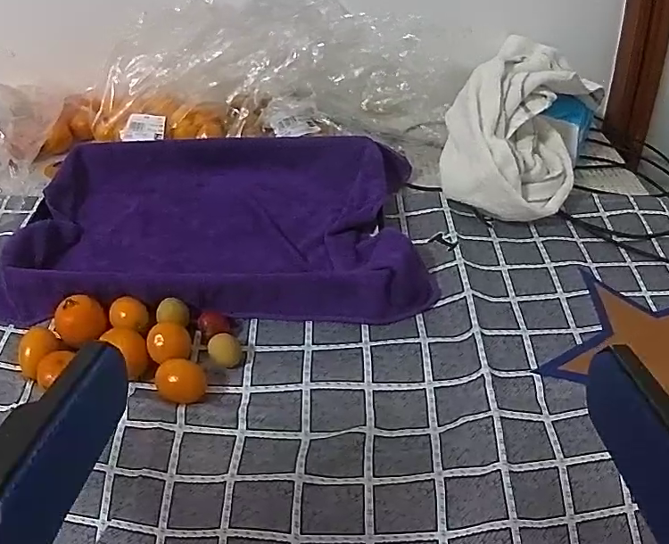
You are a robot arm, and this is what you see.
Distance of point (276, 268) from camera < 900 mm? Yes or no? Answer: Yes.
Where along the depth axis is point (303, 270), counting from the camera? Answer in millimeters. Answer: 459 mm.
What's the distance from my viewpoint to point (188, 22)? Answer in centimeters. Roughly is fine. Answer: 60 cm.
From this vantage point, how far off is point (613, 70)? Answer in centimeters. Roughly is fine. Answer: 68 cm.
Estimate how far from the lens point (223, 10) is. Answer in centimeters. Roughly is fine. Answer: 60 cm.
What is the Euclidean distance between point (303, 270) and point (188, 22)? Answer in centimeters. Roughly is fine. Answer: 36 cm.
